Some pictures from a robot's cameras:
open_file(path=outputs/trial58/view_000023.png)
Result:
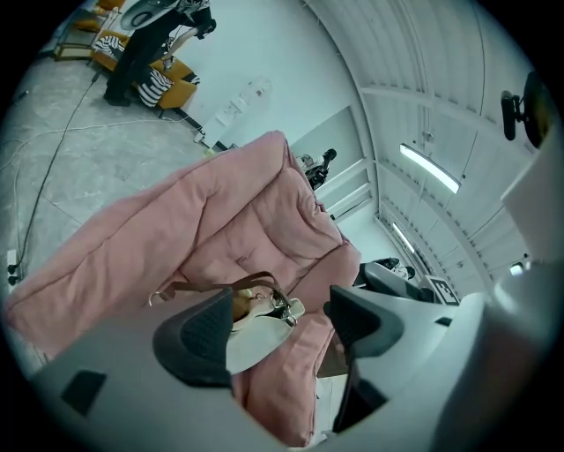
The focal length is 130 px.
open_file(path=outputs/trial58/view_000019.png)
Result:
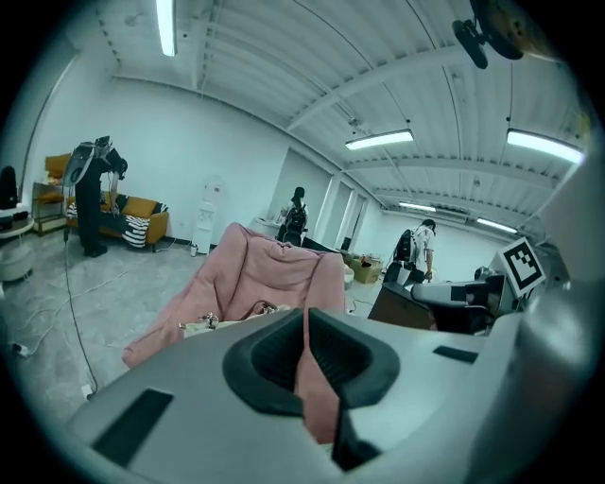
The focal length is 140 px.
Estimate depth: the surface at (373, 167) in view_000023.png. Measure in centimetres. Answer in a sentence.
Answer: The distance between the lens and the surface at (373, 167) in view_000023.png is 311.2 centimetres.
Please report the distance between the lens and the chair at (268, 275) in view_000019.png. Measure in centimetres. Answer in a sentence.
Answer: Relative to the camera, the chair at (268, 275) in view_000019.png sits at a depth of 64.5 centimetres.
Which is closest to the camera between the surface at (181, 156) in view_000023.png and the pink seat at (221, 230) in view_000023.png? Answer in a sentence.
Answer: Of the surface at (181, 156) in view_000023.png and the pink seat at (221, 230) in view_000023.png, the lower depth value goes to the pink seat at (221, 230) in view_000023.png.
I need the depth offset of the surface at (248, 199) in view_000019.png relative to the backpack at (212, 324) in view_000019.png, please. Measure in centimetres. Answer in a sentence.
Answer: The camera's distance to the surface at (248, 199) in view_000019.png is greater than its distance to the backpack at (212, 324) in view_000019.png by 225.6 centimetres.
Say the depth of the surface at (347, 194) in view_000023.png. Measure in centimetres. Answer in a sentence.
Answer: The camera is separated from the surface at (347, 194) in view_000023.png by 384.2 centimetres.
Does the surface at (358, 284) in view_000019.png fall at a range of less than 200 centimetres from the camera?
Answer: no
